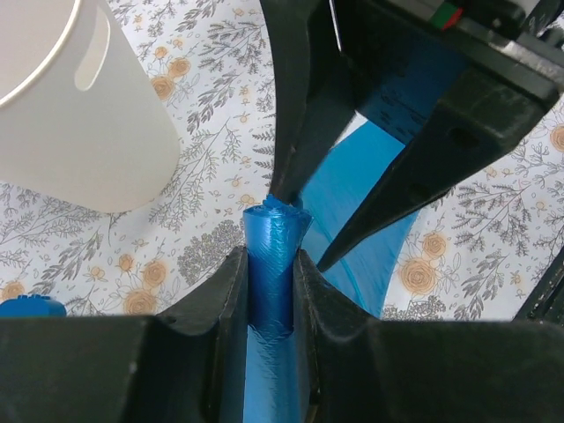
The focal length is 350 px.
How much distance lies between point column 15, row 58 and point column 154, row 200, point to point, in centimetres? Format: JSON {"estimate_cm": 19.9}
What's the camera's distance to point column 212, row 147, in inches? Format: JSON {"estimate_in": 17.6}
